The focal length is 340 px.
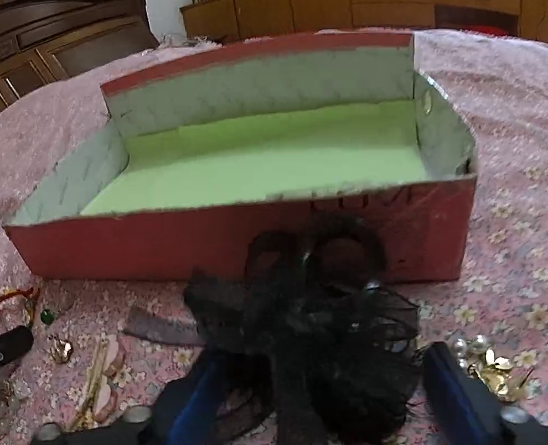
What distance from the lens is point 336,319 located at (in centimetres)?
9.4

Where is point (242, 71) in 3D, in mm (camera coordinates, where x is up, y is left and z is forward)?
(120, 28, 250)

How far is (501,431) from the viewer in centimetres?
5.4

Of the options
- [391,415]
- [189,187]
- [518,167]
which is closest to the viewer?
[391,415]

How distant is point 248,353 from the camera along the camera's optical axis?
0.095m

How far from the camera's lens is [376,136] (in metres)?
0.242

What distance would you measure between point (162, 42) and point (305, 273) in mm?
1996

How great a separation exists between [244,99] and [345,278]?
20.0cm

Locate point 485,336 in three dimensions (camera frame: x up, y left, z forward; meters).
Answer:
(-0.042, -0.079, 0.106)

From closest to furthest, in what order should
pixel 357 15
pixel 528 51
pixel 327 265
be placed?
pixel 327 265 → pixel 528 51 → pixel 357 15

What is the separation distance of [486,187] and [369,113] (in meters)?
0.110

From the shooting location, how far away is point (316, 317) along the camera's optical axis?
94 millimetres

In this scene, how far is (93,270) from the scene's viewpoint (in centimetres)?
17.4

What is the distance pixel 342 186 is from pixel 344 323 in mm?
125

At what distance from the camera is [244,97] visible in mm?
265

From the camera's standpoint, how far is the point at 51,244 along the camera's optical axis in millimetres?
167

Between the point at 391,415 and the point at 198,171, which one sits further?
the point at 198,171

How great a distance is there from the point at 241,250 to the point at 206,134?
177 mm

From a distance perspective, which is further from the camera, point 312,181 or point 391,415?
point 312,181

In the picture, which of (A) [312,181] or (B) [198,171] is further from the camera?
(B) [198,171]

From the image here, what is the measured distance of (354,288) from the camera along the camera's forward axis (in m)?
0.108

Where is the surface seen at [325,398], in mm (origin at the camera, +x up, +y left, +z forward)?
(-49, -13, 85)

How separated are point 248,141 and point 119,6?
70.00 inches
